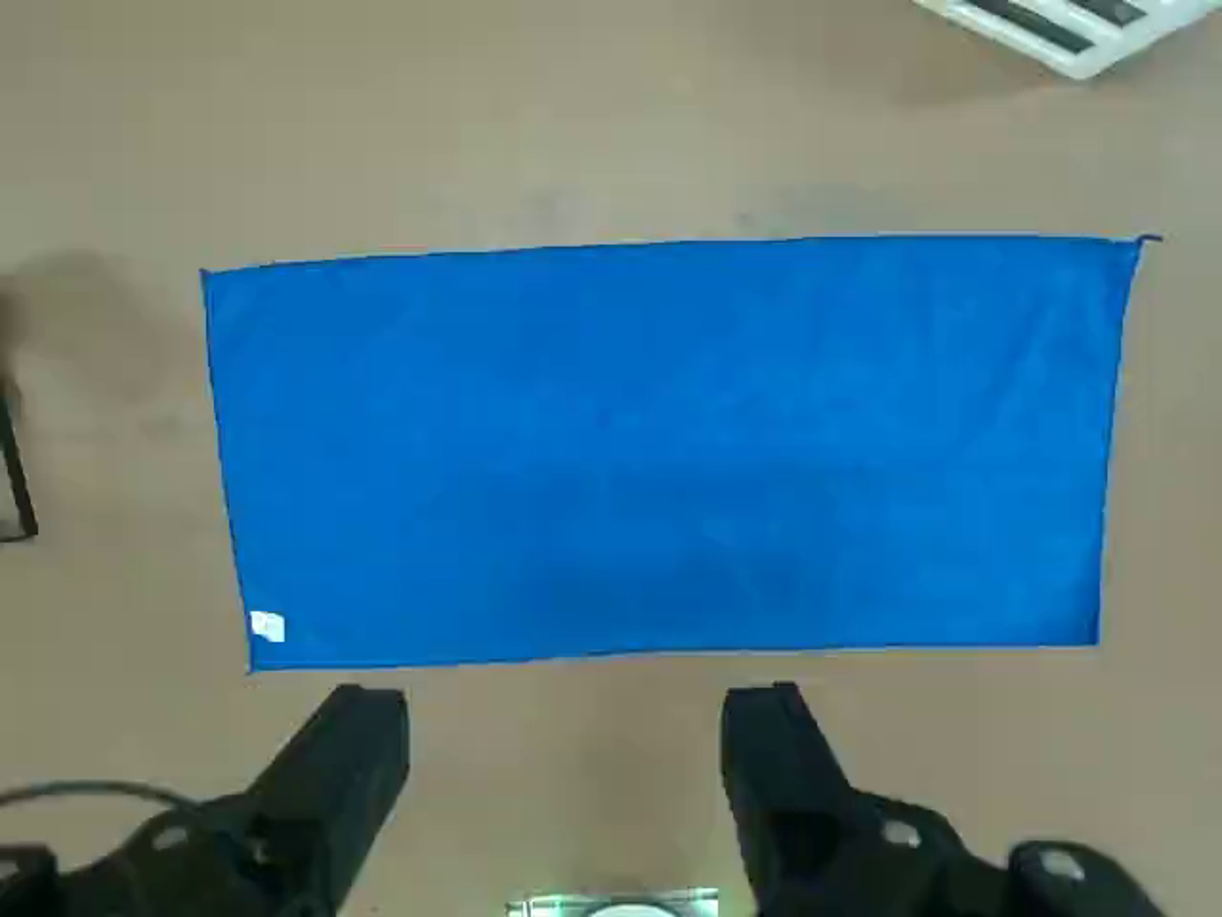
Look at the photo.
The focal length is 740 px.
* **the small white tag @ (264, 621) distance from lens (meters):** 0.64
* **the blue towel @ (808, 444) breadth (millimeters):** 341
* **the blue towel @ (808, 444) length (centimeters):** 74
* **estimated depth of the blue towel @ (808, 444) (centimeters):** 61
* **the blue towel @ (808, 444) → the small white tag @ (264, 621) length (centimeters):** 49
